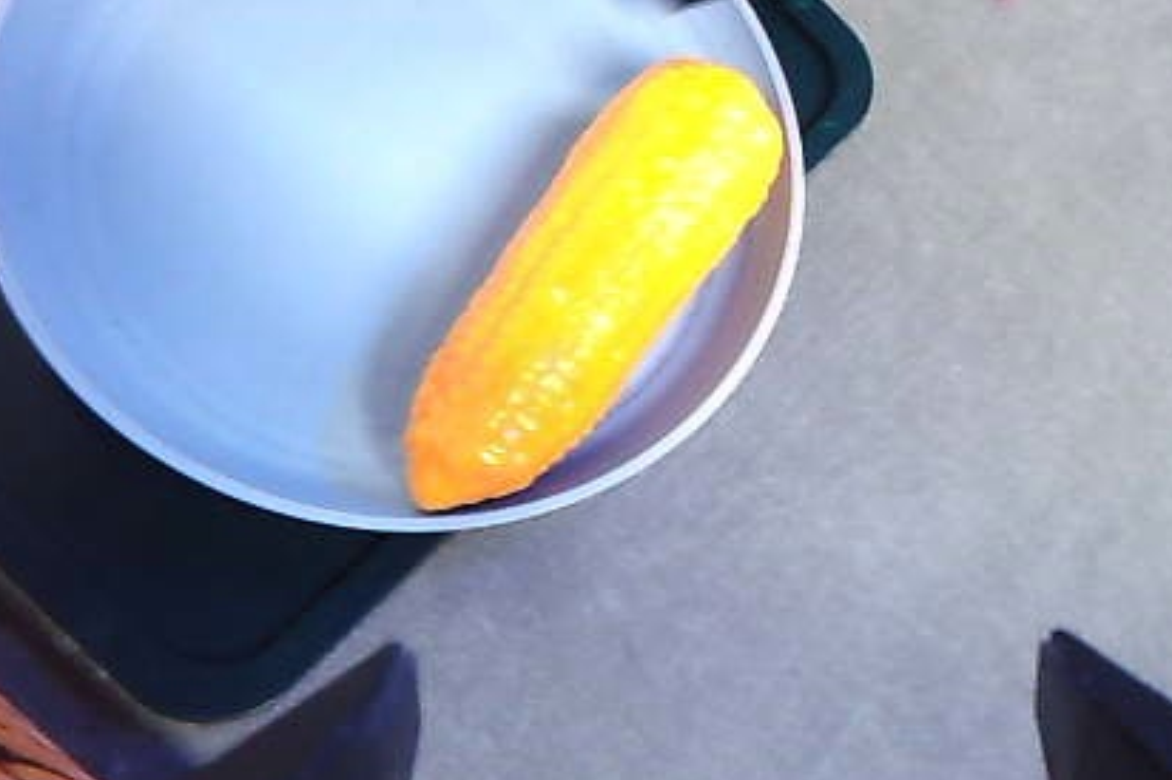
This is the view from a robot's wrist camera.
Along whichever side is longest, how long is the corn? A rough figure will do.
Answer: 14 cm
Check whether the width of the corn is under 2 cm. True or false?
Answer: false
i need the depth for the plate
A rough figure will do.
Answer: 35 cm
